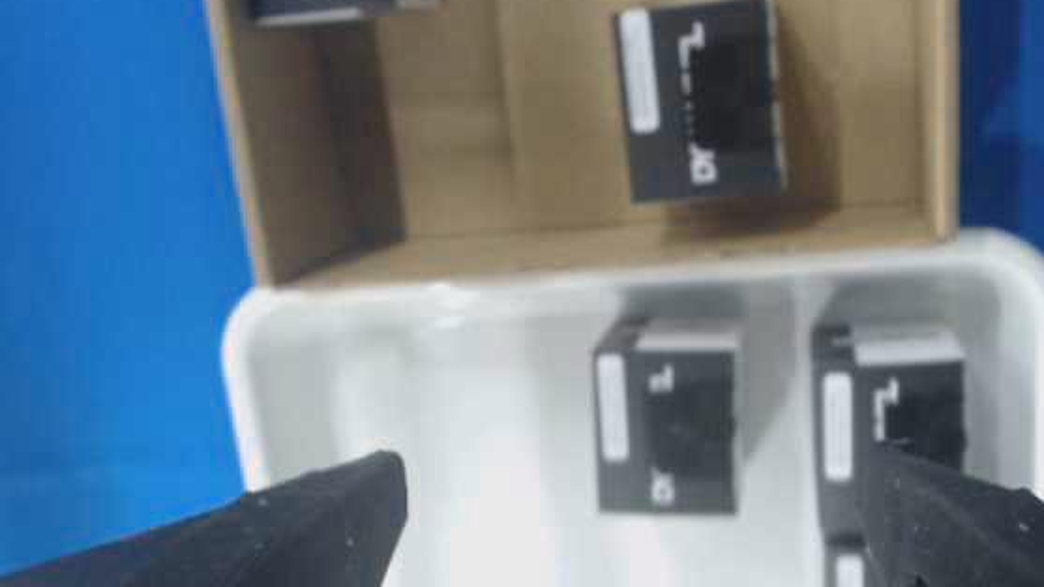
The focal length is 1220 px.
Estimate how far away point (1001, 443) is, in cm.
42.9
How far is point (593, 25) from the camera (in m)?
0.41
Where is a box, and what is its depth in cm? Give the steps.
Location: (701, 60)
Edge pixels: (625, 109), (774, 93)
Apparent size = √((774 − 625)² + (109 − 93)²) = 150 px
Real size ≈ 4.4 cm
Depth = focal length × real size / apparent size = 1220 × 4.4 / 150 = 35.8 cm
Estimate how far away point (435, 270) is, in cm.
40.7
